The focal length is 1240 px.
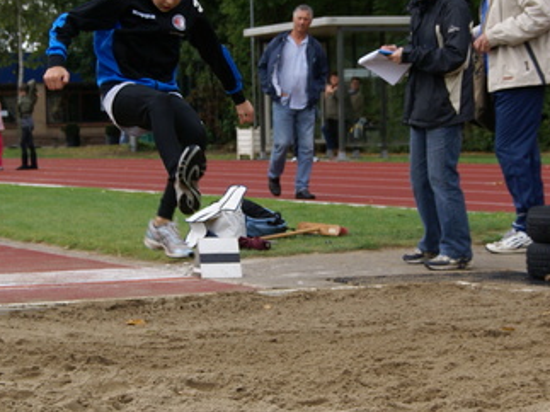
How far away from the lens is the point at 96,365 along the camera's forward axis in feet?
15.6

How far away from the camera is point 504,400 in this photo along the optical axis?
4008 mm

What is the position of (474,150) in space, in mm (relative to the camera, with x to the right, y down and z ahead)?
(4780, -1330, 29859)

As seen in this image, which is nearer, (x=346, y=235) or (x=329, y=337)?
(x=329, y=337)

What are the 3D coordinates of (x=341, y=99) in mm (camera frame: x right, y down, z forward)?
(1392, -2233, 26019)

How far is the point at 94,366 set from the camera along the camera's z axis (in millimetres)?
4714

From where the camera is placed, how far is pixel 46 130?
206 feet

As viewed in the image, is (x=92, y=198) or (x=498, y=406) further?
(x=92, y=198)

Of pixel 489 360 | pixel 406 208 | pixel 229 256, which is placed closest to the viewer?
pixel 489 360

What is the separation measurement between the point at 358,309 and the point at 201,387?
2.06 metres

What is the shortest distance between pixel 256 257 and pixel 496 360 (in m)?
4.18

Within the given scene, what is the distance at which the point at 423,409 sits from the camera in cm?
392

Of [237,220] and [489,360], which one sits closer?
[489,360]

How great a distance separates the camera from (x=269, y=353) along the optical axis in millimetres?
4973

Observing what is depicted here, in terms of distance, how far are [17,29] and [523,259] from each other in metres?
47.0

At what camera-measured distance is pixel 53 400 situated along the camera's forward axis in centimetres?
415

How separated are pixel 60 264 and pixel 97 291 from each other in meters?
1.48

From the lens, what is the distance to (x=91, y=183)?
2116cm

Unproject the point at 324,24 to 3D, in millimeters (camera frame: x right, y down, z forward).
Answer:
(1046, -3841, 26225)

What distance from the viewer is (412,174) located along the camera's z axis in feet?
27.7

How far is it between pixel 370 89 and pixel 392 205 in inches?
541

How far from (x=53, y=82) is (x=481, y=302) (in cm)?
288

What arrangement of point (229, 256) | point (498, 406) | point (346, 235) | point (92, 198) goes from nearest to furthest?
point (498, 406) → point (229, 256) → point (346, 235) → point (92, 198)
